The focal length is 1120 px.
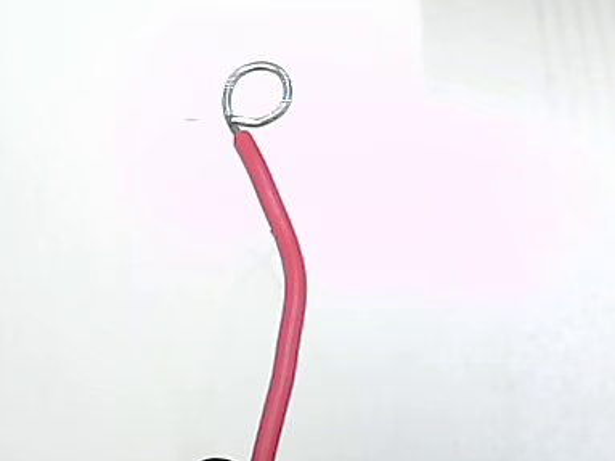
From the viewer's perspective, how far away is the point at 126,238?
26.2 cm

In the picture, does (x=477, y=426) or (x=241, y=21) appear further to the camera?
(x=241, y=21)

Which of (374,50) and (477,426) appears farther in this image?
(374,50)

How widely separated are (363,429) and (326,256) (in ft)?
0.139

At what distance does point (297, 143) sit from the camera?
270mm

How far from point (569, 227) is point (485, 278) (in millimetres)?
24

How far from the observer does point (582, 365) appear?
240mm

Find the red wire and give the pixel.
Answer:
(294, 307)

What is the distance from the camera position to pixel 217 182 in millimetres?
267

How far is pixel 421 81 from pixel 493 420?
0.089m

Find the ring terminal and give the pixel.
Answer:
(259,93)

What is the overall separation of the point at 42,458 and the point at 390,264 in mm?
92

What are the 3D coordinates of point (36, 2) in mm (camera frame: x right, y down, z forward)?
(-77, -65, 298)

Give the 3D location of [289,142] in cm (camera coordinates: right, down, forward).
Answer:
(-0.4, -2.2, 27.1)

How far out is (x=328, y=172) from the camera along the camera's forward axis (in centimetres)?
26.6

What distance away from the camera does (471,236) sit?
25.6 centimetres

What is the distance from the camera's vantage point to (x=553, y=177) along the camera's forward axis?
10.27 inches

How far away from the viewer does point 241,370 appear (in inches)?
9.68
